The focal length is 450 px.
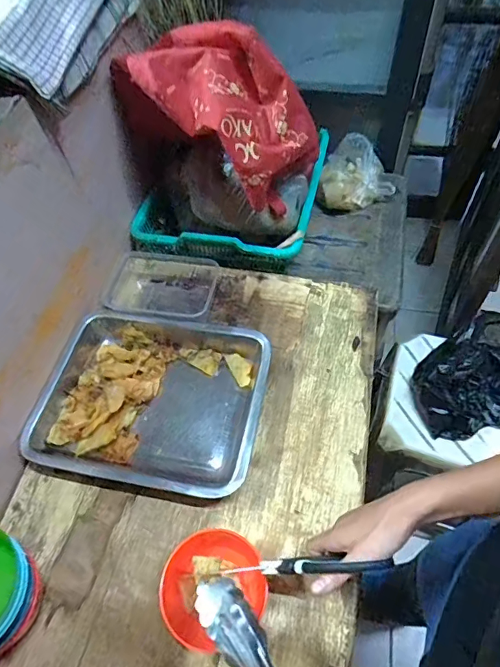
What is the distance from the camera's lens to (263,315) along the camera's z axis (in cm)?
72.4

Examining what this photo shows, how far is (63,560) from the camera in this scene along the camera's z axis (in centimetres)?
53.6

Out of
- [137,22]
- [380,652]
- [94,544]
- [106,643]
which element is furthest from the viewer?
[380,652]

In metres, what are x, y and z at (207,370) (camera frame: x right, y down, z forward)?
(-0.063, 0.055, 0.665)

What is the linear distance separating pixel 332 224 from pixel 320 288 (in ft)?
0.806

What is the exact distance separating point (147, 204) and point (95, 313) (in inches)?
9.66

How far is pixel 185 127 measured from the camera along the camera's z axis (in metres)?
0.640

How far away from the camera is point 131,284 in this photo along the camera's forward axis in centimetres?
77.1

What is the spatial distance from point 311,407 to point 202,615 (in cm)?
29.9

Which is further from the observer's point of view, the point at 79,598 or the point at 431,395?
the point at 431,395

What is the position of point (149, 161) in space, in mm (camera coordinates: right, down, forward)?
(-173, -295, 777)

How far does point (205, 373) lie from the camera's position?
664mm

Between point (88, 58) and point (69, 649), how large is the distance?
2.348ft

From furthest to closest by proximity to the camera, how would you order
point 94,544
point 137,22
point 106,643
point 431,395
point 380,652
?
point 380,652
point 431,395
point 137,22
point 94,544
point 106,643

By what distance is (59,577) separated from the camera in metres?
0.525

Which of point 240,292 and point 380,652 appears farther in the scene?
point 380,652

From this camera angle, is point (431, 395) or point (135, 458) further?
point (431, 395)

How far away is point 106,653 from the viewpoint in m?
0.485

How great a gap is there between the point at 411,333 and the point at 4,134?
141.0 centimetres

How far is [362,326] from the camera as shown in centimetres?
69.2

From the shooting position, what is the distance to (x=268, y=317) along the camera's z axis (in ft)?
2.366

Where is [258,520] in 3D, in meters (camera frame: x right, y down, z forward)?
(0.010, 0.229, 0.550)

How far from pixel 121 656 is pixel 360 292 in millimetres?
576
